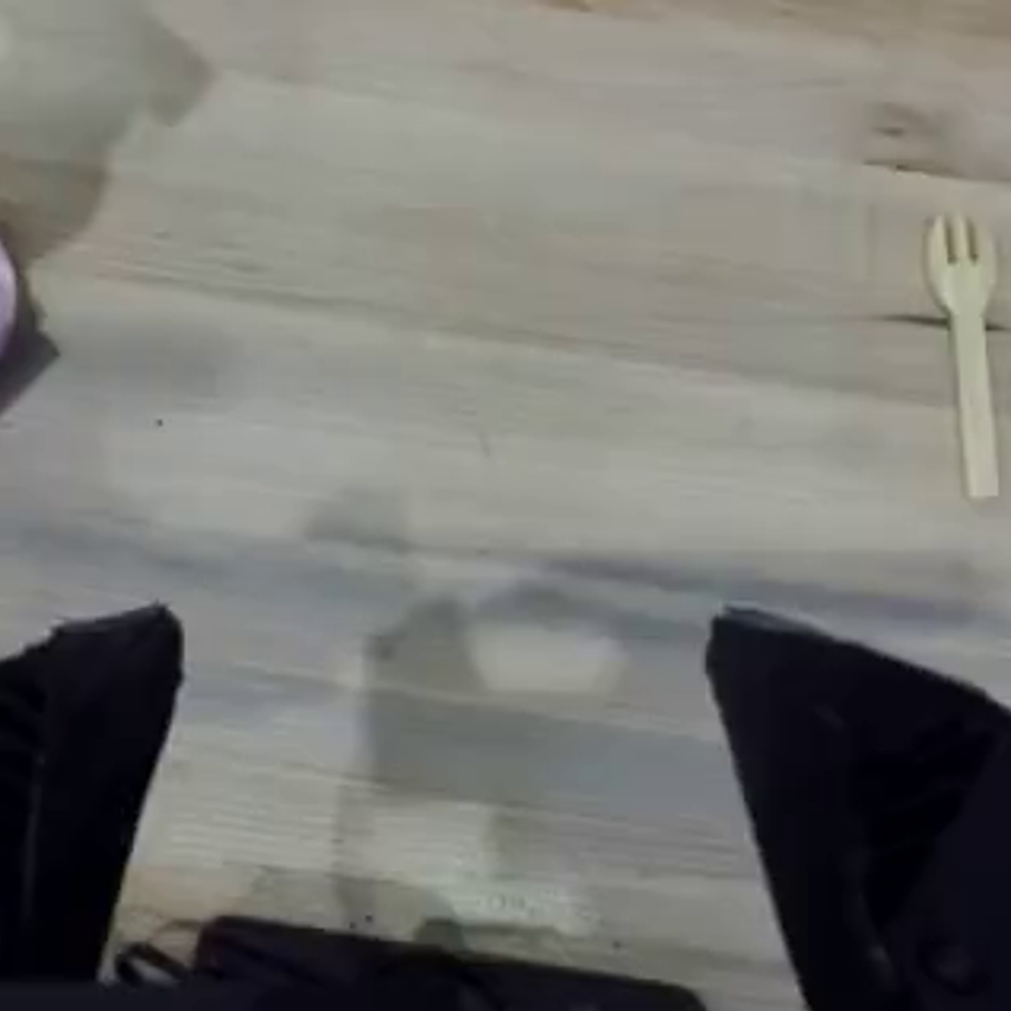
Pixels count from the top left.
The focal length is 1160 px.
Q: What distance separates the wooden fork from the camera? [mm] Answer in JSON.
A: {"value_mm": 462}
